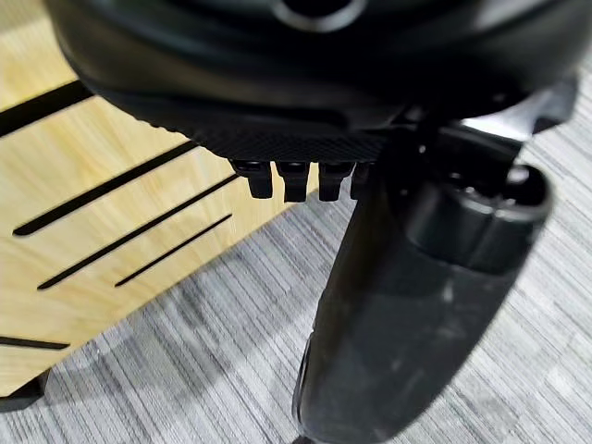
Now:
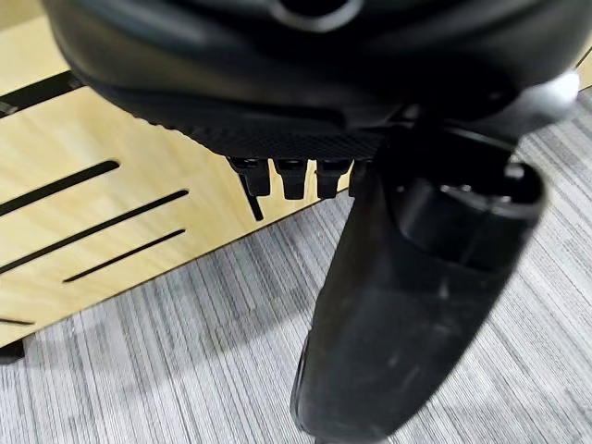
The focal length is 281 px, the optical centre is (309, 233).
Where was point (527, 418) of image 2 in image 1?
[532, 329]
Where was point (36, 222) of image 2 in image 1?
[120, 215]
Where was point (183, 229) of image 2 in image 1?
[229, 217]
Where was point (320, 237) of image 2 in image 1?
[332, 215]
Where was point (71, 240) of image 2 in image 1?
[141, 235]
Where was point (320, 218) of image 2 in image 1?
hidden
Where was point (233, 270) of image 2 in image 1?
[259, 258]
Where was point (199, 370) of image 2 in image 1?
[251, 358]
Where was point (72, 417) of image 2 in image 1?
[124, 442]
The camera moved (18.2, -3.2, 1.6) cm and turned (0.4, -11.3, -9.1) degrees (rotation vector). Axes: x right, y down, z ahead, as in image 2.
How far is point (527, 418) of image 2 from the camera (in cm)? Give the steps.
Match in image 1: (532, 329)
Lens distortion: small
Corrected for the turn = (532, 329) rotated by (-0.4, 11.3, 9.1) degrees = (617, 397)
Disparity in x = 617 - 527 = 90 px
Pixels from centre = 617 - 309 = 308 px
Depth = (focal length × move right - pixels from centre × move ahead) / disparity = (281 × 18.2 - 308 × 1.6) / 90 = (5114.2 - 492.8) / 90 = 4621.4 / 90 = 51.3 cm
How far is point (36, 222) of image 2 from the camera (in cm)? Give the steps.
Match in image 1: (120, 215)
Lens distortion: small
Corrected for the turn = (120, 215) rotated by (-0.4, 11.3, 9.1) degrees = (196, 196)
Disparity in x = 196 - 36 = 160 px
Pixels from centre = 196 - 309 = -113 px
Depth = (focal length × move right - pixels from centre × move ahead) / disparity = (281 × 18.2 - (-113) × 1.6) / 160 = (5114.2 - (-180.8)) / 160 = 5295 / 160 = 33.1 cm
